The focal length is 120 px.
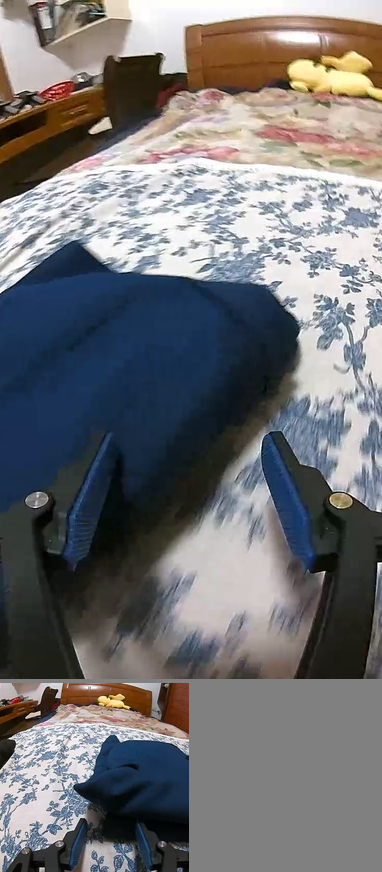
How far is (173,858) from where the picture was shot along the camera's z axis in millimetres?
49

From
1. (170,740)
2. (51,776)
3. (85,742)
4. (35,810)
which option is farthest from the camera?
(170,740)

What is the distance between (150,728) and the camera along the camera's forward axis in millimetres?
778

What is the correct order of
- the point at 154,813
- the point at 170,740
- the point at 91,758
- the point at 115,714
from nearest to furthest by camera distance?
1. the point at 154,813
2. the point at 91,758
3. the point at 170,740
4. the point at 115,714

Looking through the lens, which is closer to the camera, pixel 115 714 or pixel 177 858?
pixel 177 858

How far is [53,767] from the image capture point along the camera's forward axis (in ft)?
0.827

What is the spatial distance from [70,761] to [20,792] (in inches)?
5.44

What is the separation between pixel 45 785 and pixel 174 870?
0.687ft

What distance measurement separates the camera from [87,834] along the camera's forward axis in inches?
4.58

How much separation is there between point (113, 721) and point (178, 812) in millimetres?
847

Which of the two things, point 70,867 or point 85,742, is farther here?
point 85,742

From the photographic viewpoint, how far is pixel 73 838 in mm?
83

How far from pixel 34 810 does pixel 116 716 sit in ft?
4.308

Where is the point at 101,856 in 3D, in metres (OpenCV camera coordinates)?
(0.005, 0.075, 0.097)

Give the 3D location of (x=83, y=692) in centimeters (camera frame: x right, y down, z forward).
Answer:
(-20.5, -124.7, 140.8)

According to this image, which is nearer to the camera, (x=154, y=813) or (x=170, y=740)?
(x=154, y=813)

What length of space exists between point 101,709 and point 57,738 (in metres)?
1.143

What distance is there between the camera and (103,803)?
0.351ft

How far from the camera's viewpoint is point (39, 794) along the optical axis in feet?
0.576

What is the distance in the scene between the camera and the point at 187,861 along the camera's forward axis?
4.6 centimetres

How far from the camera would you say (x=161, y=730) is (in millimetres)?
819

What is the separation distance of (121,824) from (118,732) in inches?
20.48

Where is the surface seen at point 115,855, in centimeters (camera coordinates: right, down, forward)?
(1.8, 7.6, 9.7)
